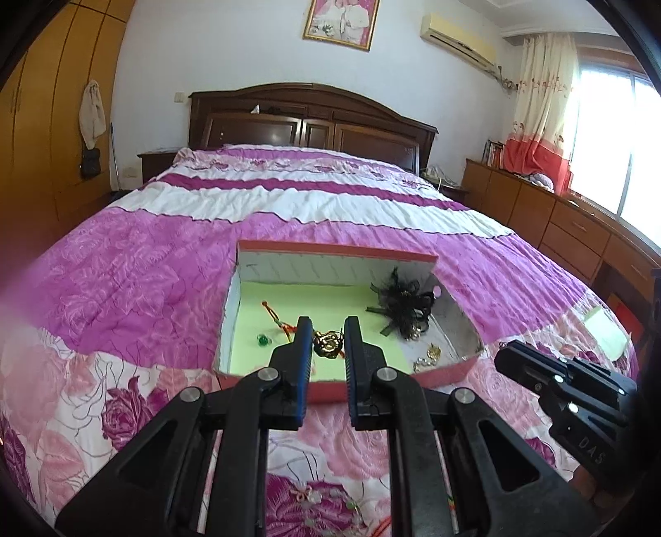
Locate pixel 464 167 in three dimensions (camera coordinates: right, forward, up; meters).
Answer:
(1.393, 2.159, 0.965)

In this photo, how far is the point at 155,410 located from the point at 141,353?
0.271 ft

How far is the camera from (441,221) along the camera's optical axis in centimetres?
83.2

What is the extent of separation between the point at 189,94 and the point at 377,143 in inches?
62.55

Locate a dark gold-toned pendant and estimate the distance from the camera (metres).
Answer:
(329, 345), 0.125 metres

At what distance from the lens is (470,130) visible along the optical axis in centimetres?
196.3

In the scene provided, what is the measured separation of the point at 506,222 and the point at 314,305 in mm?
2011

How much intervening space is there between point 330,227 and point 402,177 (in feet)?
3.71

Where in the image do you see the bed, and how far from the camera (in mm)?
[124, 289], 268 mm

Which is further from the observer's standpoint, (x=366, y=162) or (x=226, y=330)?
(x=366, y=162)

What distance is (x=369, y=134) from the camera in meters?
1.81

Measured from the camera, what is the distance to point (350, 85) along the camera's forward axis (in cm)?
166.6

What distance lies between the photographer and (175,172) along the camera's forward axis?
0.92 m

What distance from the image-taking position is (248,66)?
1457 mm

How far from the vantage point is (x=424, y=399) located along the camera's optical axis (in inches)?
2.49

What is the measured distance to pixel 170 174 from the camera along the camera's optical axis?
32.92 inches

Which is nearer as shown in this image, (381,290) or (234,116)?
(381,290)

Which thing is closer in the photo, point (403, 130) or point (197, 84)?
point (197, 84)

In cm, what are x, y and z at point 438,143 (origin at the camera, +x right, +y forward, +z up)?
(103.8, 201.0, 111.2)
